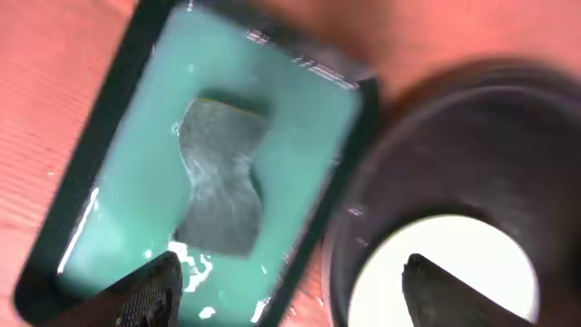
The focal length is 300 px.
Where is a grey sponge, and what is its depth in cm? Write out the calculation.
Position in the image: (222, 177)
Opposite edges: (214, 253), (225, 104)
Apparent span = √((225 − 214)² + (253 − 104)²) = 149 px
True span ≈ 11.6 cm
Distance = focal length × true span ÷ apparent span = 300 × 11.6 ÷ 149 = 23.4 cm
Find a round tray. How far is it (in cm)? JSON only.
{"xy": [436, 136], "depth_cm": 27.7}
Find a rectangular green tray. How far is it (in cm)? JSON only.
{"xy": [118, 163], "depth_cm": 23.4}
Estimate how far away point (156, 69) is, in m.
0.231
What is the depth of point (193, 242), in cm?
22.7
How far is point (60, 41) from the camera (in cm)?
22.2
